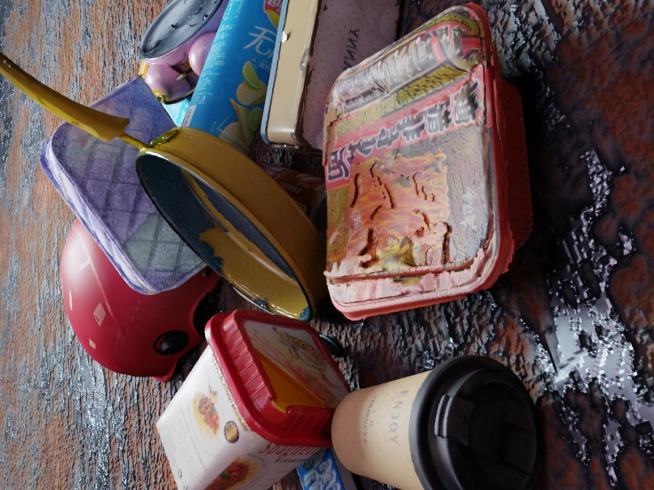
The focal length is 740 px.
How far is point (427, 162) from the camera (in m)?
0.467
